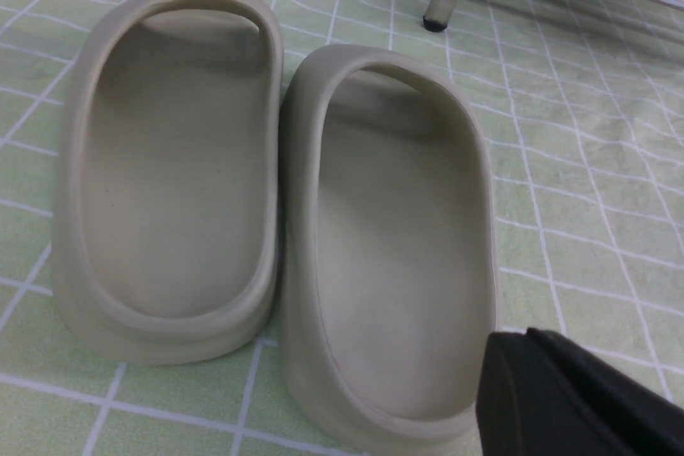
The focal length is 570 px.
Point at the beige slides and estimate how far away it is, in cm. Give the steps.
Location: (269, 208)
Endpoints: (58, 178), (276, 184)
Size in pixels = √((276 − 58)² + (184 − 178)²) = 218 px
True size ≈ 8.8 cm
Depth = focal length × true size / size in pixels = 570 × 8.8 / 218 = 23.0 cm
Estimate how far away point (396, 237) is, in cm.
26.9
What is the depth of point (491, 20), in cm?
52.9
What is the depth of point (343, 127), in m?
0.311
